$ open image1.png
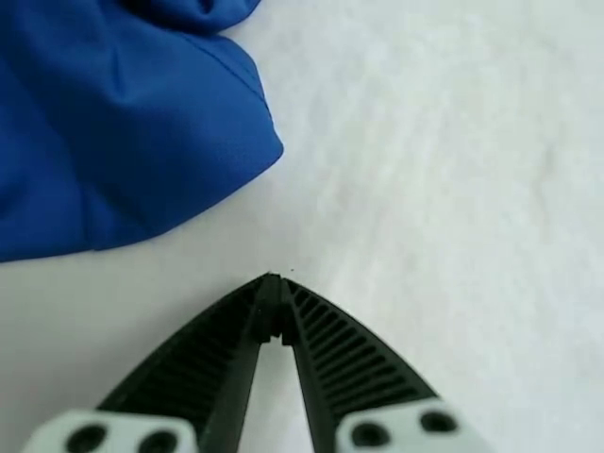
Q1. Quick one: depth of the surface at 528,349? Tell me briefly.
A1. Its depth is about 127 mm.

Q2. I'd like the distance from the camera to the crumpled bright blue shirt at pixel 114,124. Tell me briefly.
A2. Roughly 109 mm from the viewpoint.

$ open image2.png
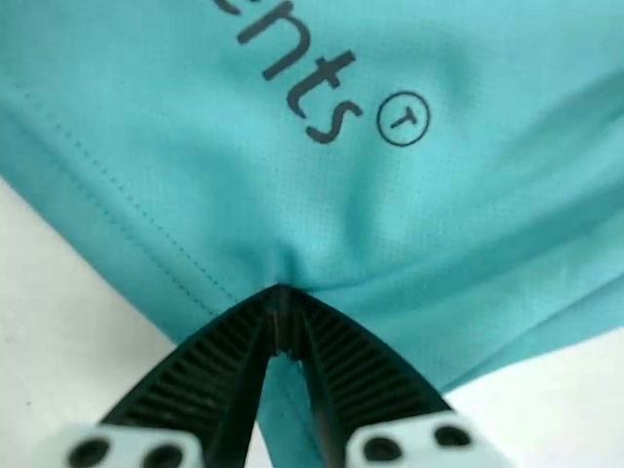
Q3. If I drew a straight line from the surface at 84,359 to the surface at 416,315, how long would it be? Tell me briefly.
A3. Close to 93 mm.

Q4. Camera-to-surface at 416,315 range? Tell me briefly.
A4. Estimated at 125 mm.

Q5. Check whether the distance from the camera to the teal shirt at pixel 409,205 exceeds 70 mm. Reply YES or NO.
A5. YES.

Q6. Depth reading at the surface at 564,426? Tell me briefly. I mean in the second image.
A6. About 129 mm.

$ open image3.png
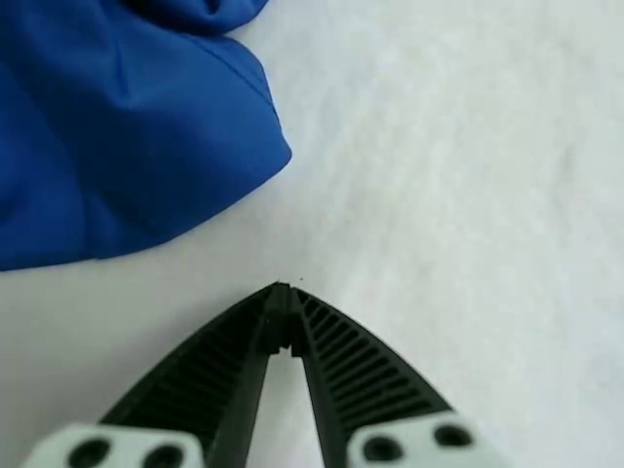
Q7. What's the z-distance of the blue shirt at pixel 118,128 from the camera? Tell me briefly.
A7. 109 mm.

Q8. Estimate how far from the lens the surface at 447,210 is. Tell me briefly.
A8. That's 133 mm.

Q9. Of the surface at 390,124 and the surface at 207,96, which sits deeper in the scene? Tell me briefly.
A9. The surface at 390,124, it's more distant.

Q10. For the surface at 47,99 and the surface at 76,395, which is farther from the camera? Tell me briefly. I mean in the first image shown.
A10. I think the surface at 76,395.

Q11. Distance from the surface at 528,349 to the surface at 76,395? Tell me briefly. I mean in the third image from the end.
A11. I get 146 mm.

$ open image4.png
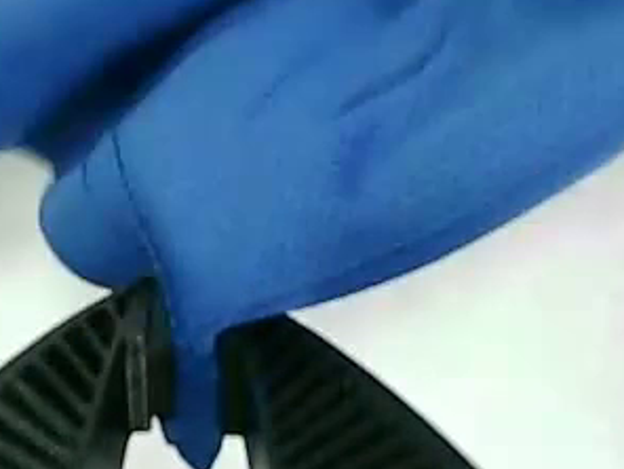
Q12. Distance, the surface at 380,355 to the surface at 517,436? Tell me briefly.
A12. The distance is about 37 mm.

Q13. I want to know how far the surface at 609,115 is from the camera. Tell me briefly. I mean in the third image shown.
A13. It's 129 mm away.

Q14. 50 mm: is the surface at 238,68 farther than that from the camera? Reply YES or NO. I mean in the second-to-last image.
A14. YES.

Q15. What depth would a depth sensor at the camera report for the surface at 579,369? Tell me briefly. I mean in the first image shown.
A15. About 125 mm.

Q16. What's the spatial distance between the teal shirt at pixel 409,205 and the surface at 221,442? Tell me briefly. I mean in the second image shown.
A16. Roughly 73 mm.

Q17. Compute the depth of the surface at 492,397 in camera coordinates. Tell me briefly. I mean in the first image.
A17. About 128 mm.

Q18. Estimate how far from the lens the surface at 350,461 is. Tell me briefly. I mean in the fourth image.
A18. Roughly 100 mm from the viewpoint.

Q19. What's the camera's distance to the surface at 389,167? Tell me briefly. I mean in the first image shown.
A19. About 136 mm.

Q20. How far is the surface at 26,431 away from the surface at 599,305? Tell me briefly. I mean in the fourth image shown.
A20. It comes to 147 mm.

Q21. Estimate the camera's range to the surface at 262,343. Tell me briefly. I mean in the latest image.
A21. Approximately 123 mm.

